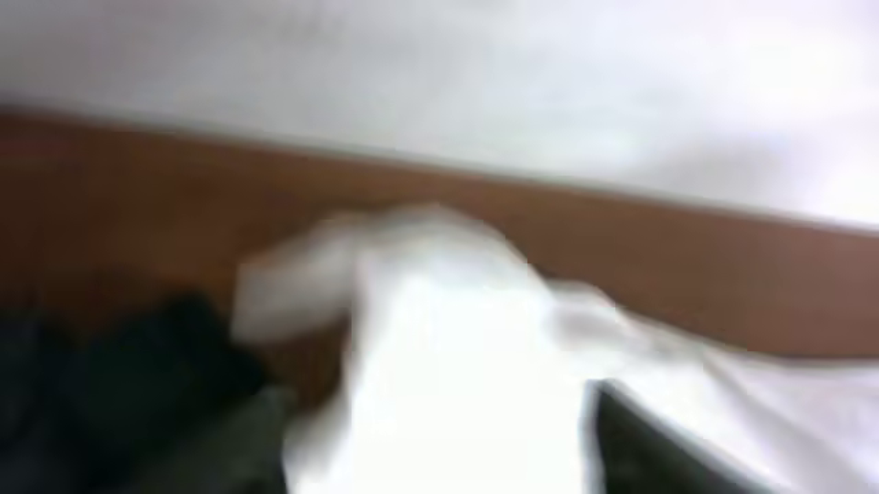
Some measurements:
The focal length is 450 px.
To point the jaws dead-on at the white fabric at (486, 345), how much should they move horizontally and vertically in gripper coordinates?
3.6 cm to the right, 14.8 cm down

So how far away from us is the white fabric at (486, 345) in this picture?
roughly 34.7 cm

